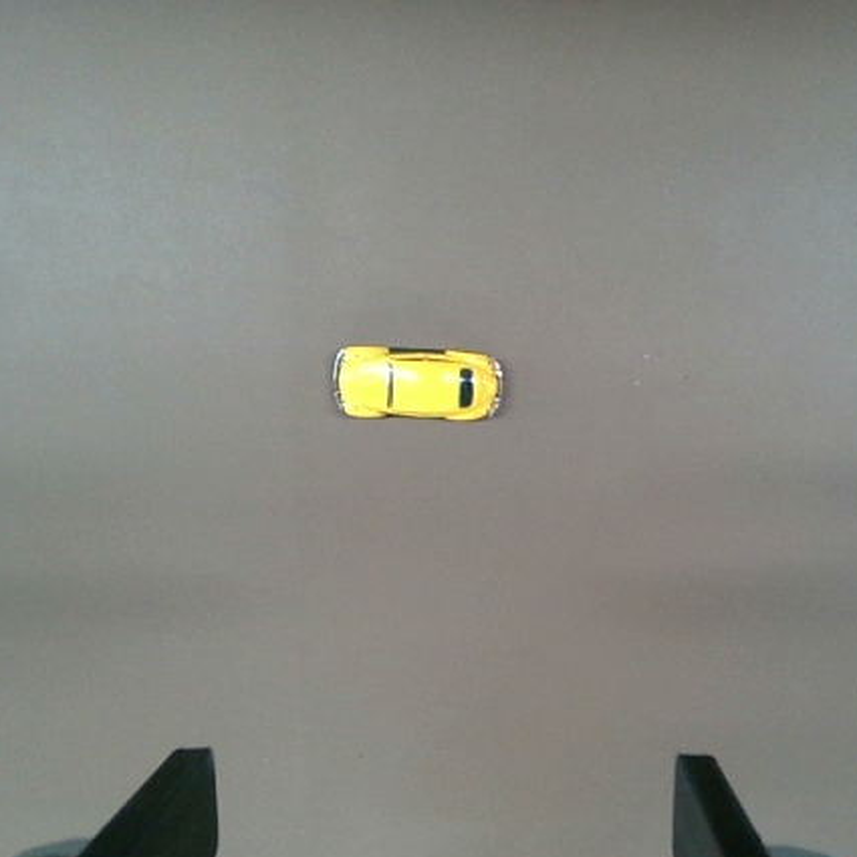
The forward distance from the fingertips along the gripper's pointing direction to the car is 35.7 centimeters.
To be in line with the car, the fingertips should slide 6.6 centimeters to the left.
To line the gripper up with the car in its own frame, it must move 8.7 centimeters up.
